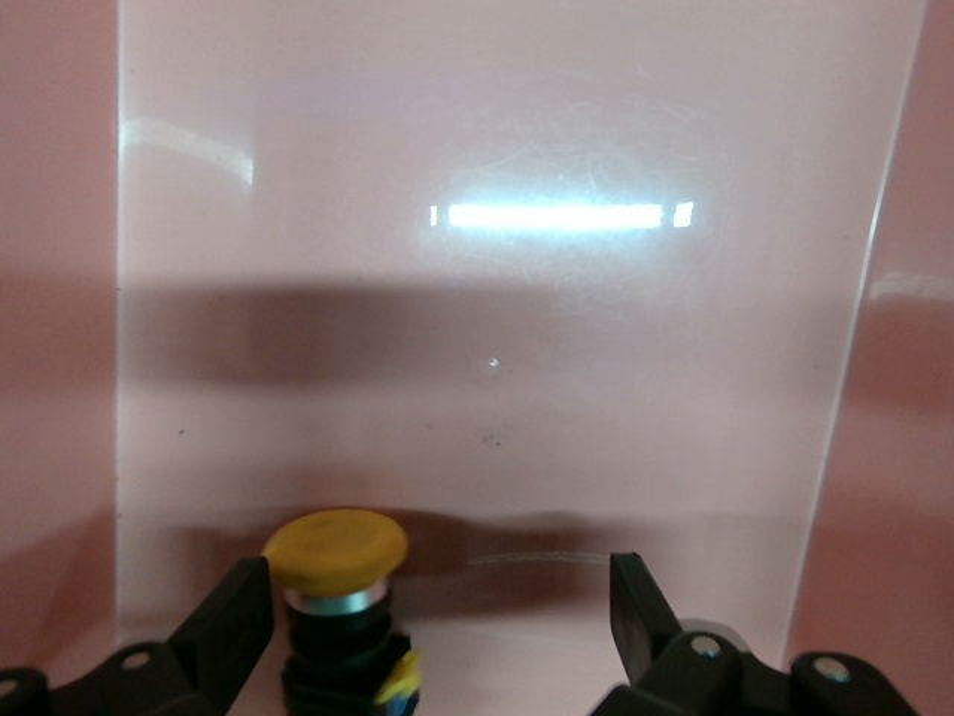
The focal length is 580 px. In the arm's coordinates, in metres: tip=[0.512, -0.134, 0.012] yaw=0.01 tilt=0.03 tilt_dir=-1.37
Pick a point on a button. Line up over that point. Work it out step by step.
Button: at (339, 576)
Going straight down, the gripper lands at: (444, 543)
Error right in the image: about -0.024 m
Error up in the image: about 0.009 m (measured parallel to the ground, though from here the point appears below the landing spot)
Image right, in the arm's axes = (cos(yaw), sin(yaw)) = (cos(0.01), sin(0.01)) = (1.000, 0.010)
Image up, in the arm's axes = (-sin(yaw), cos(yaw)) = (-0.010, 1.000)
Move = error right * image right + error up * image up = -0.024 * (1.000, 0.010) + 0.009 * (-0.010, 1.000) = (-0.024, 0.009) m
New position = tip + move = (0.512, -0.134) + (-0.024, 0.009) = (0.488, -0.125) m
Distance to move = sqrt((-0.024)^2 + 0.009^2) = 0.026 m
Lined up before the move (within 0.02 m)? 0.026 >= 0.02, so no
